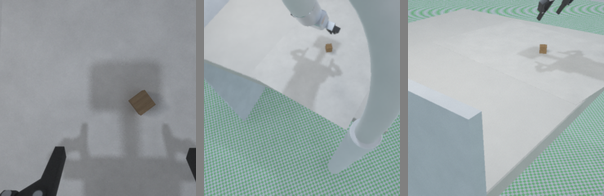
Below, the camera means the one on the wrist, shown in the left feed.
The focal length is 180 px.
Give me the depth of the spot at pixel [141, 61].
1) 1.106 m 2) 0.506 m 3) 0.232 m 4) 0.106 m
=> 3
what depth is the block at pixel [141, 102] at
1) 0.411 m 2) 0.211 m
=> 2
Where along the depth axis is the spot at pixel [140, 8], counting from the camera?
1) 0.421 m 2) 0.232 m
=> 2
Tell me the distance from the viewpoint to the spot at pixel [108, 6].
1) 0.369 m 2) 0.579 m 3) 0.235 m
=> 3
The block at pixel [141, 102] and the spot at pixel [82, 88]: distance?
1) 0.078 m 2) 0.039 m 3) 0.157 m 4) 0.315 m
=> 1
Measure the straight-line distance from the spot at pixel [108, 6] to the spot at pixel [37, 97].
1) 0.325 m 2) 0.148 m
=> 2
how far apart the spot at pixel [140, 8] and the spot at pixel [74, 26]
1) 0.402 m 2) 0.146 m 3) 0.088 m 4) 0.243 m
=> 3
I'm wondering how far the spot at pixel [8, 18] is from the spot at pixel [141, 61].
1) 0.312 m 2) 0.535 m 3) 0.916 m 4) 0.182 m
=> 4
